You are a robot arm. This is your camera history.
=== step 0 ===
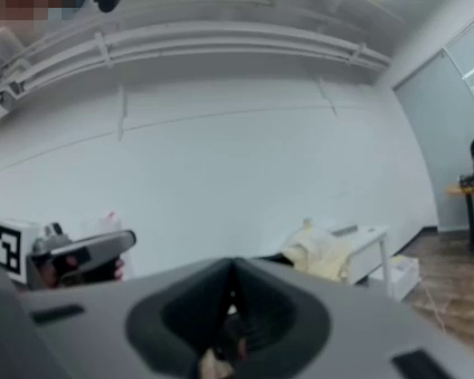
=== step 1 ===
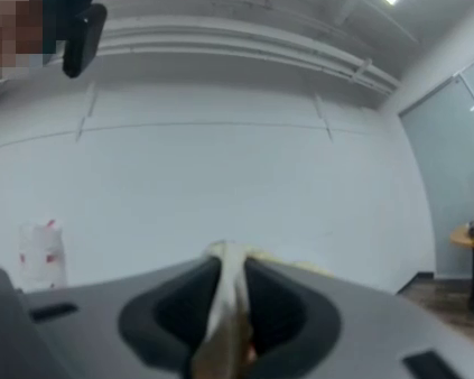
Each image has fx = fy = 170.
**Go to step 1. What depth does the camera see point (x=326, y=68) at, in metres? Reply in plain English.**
About 1.48 metres.

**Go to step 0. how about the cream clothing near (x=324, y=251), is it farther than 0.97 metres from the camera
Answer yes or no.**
No

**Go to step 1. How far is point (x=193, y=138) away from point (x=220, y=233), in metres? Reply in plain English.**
That's roughly 0.80 metres.

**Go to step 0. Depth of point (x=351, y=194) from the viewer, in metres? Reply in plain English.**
I'd say 1.72 metres.

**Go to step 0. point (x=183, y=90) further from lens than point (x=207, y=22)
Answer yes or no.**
Yes

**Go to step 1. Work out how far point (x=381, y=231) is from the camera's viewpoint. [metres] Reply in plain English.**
Maybe 1.59 metres.

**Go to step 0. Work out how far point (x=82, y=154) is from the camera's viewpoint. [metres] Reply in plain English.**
About 1.30 metres from the camera.

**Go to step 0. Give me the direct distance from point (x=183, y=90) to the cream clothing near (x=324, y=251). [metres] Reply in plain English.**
My estimate is 1.91 metres.

